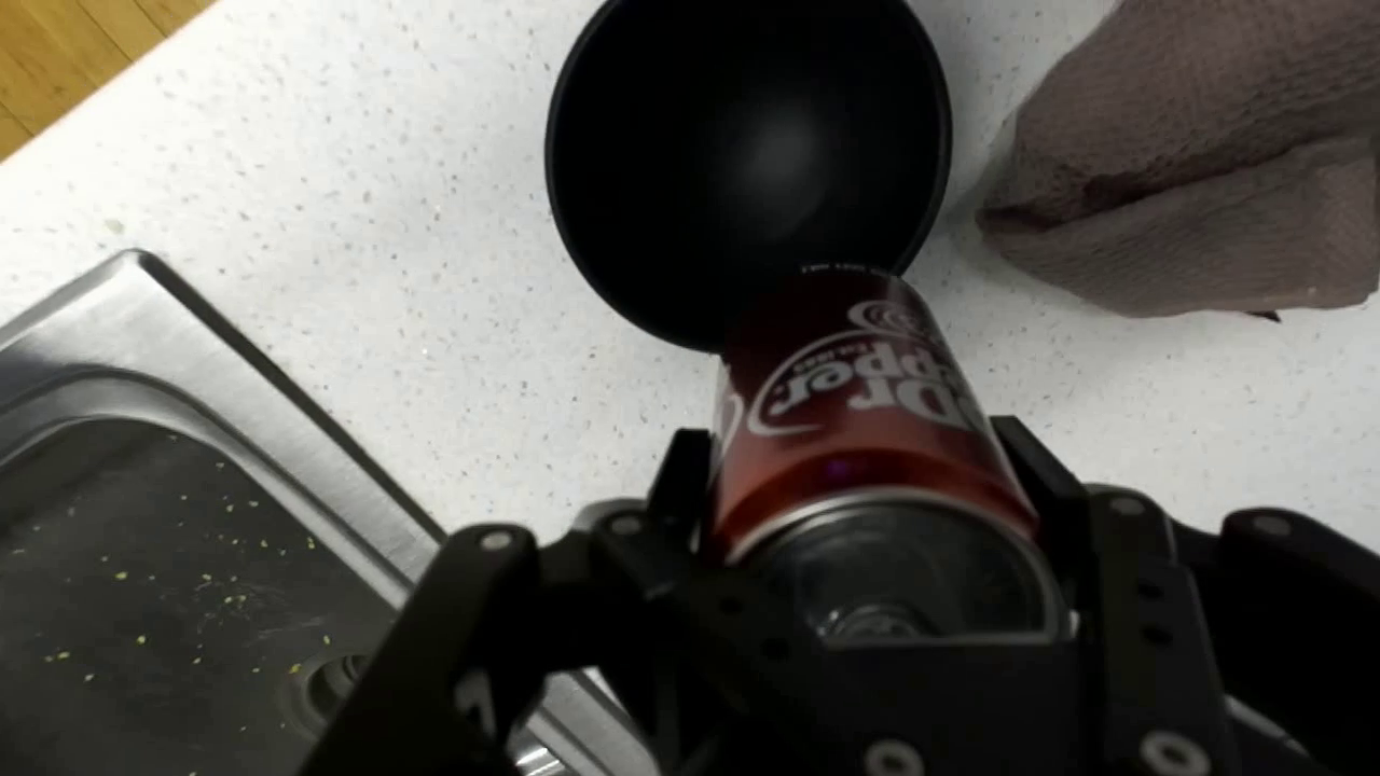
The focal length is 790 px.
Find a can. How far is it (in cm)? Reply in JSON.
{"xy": [874, 513], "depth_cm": 12.2}
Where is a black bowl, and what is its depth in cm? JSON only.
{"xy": [749, 122], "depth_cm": 27.6}
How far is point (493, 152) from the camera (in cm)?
28.3
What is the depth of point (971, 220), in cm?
31.2
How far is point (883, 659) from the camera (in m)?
0.094
